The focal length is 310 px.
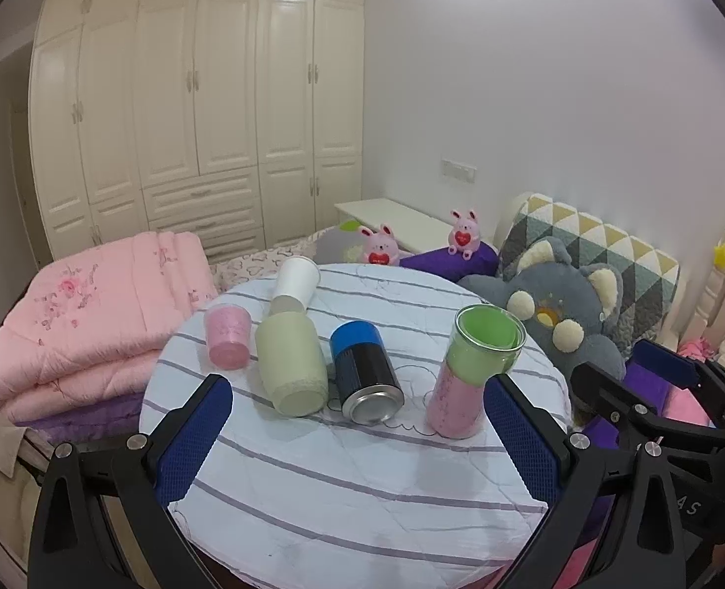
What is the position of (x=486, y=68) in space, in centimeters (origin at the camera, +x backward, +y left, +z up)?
(-105.1, -59.0, 105.0)

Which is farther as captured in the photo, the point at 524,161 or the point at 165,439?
the point at 524,161

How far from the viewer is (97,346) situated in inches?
23.16

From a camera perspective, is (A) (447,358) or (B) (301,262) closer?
(A) (447,358)

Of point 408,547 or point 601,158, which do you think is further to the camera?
point 601,158

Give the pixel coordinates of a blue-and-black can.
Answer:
(365, 374)

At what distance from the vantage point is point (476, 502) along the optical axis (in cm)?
22.1

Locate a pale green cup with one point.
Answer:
(291, 369)

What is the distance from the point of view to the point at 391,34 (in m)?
1.425

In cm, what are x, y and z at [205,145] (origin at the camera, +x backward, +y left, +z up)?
(-156.0, 97.5, 92.8)

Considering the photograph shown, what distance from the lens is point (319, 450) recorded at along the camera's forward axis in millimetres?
277

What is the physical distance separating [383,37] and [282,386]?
2.186 m

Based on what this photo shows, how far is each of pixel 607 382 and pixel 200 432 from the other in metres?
0.167

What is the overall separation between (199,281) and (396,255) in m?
0.731

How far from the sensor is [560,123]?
2.886 ft

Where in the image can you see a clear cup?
(476,374)

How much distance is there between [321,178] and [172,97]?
1.219 meters

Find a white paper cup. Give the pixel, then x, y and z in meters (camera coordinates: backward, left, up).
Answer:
(296, 280), at (-0.456, 0.100, 0.021)

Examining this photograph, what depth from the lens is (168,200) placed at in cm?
158.7

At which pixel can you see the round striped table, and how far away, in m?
(343, 488), 0.241 m

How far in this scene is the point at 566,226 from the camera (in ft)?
2.847

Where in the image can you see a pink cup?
(227, 337)

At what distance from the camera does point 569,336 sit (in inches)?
27.39
